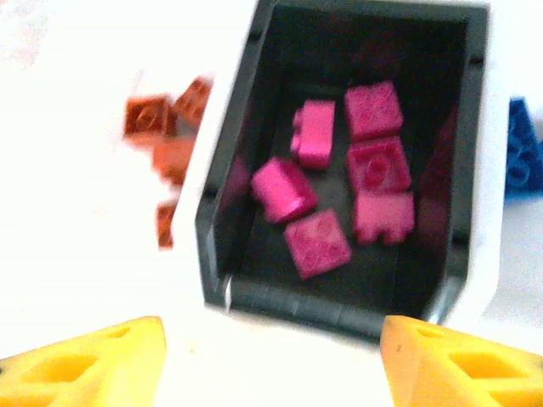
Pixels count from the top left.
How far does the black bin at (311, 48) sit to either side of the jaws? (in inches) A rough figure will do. right: 1 inch
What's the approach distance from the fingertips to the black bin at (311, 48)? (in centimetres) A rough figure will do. 16 centimetres
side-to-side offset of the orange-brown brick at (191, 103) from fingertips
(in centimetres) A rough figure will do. left: 6 centimetres
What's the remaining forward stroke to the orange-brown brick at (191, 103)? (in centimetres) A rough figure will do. 18 centimetres
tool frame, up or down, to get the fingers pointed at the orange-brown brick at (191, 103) up
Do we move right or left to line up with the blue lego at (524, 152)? right
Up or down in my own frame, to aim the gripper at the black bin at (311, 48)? up
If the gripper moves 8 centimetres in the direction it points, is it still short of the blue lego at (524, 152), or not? yes
